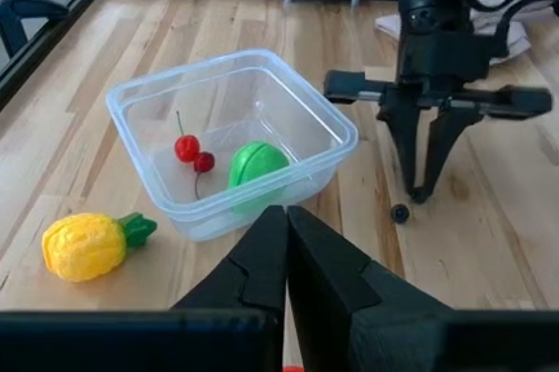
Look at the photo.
Does pointing the jaws straight at the yellow fruit at 86,242 require an upward or a downward shift in the gripper camera image? Answer: down
How much more must the gripper move forward for its fingers to be level with the yellow fruit at 86,242 in cm? Round it. Leave out the unit. Answer: 15
Does the yellow fruit at 86,242 appear on the left or right relative to the tool tip? Answer: left
how much further does the gripper need to advance to be level with the green fruit at 258,159
Use cm. Round it. Leave out the unit. Answer: 22
How far from the tips of my gripper is the tiny red cherry at 186,149 in cm? Round it. Leave out the unit. Answer: 29
